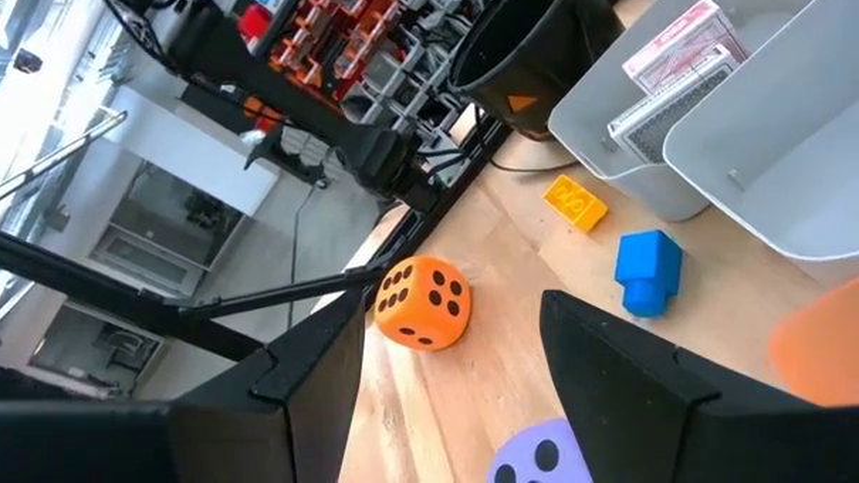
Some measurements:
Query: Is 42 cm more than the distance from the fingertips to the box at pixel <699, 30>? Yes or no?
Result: Yes.
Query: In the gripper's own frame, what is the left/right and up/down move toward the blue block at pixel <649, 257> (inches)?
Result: In the gripper's frame, pointing the fingers straight at the blue block at pixel <649, 257> calls for a shift of 6.3 in right and 2.9 in down.
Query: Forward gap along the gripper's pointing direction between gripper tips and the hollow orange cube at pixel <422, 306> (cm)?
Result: Measured along the approach axis, the fingertips are short of the hollow orange cube at pixel <422, 306> by 31.5 cm.
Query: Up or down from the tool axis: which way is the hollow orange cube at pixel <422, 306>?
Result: In the end effector's frame, pointing straight at the hollow orange cube at pixel <422, 306> requires the gripper to move down.
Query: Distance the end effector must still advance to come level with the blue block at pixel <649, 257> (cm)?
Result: Only counting the approach direction, the blue block at pixel <649, 257> is forward of the fingertip plane by 19.7 cm.
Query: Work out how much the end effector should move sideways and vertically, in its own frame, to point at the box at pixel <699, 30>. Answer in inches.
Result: Aligning the claw with the box at pixel <699, 30> in the gripper's own frame takes 7.5 in right and 2.9 in up.
